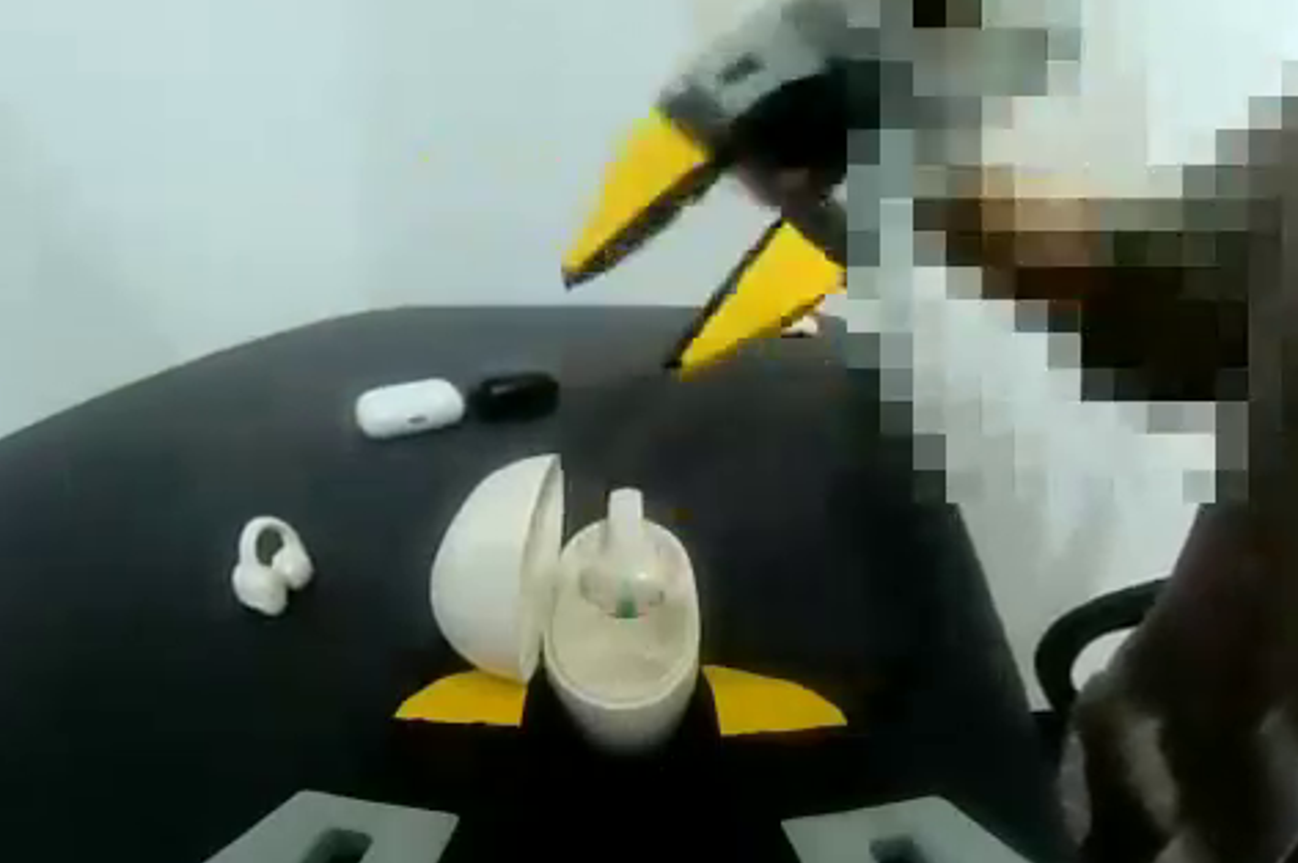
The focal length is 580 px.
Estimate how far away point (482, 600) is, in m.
0.090
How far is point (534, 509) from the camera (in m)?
0.103
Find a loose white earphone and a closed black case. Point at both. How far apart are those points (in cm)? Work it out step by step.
Loose white earphone: pixel (273, 564), depth: about 14.9 cm
Closed black case: pixel (512, 391), depth: about 31.0 cm
Offset in the image plane: about 7.2 cm
Depth offset = 31.0 - 14.9 = 16.1 cm
Total distance = sqrt(offset in the image plane^2 + depth offset^2) = sqrt(7.2^2 + 16.1^2) = 17.6 cm
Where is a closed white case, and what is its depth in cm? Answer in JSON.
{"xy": [411, 408], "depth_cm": 28.6}
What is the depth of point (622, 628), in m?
0.099
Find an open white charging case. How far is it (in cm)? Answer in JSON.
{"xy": [625, 652], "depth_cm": 9.4}
